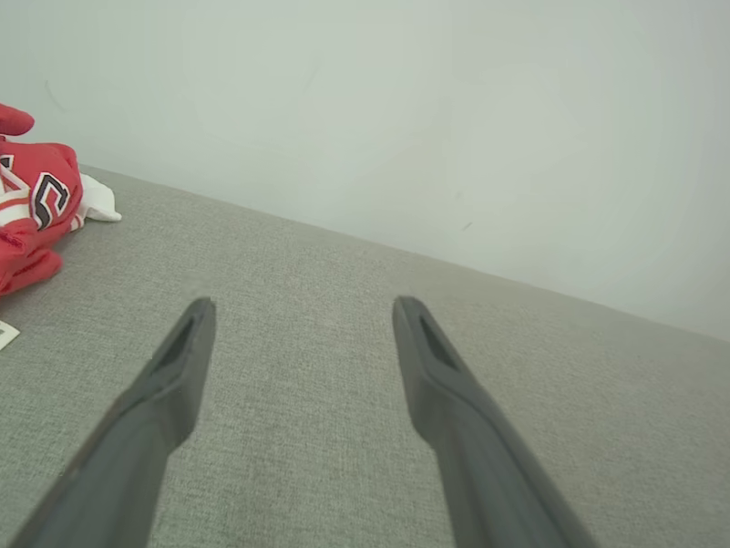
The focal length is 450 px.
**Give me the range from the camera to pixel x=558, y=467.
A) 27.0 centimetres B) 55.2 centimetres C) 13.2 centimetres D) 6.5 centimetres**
A

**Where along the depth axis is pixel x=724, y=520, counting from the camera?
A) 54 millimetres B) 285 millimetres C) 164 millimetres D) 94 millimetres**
B

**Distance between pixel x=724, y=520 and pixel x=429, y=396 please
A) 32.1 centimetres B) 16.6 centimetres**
A

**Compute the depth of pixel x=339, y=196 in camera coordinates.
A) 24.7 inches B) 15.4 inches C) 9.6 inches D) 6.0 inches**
A

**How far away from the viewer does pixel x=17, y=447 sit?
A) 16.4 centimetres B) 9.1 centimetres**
A

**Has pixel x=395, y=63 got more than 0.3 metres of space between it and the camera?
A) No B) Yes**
B

